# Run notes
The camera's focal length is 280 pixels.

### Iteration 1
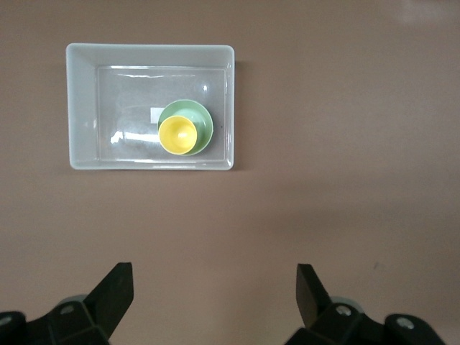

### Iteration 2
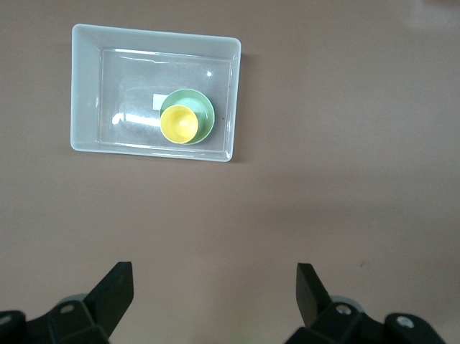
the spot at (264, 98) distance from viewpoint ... 645 mm
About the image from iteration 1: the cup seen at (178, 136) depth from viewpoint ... 576 mm
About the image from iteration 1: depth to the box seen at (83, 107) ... 578 mm
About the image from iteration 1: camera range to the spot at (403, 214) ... 671 mm
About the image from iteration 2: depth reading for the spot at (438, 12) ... 638 mm
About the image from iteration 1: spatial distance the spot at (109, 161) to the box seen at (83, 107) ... 127 mm
